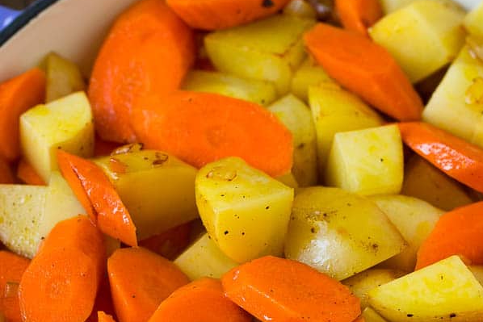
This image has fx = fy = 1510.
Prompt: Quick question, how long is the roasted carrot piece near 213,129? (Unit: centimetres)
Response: 4.7 cm

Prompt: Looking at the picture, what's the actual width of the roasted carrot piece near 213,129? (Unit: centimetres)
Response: 2.2 cm

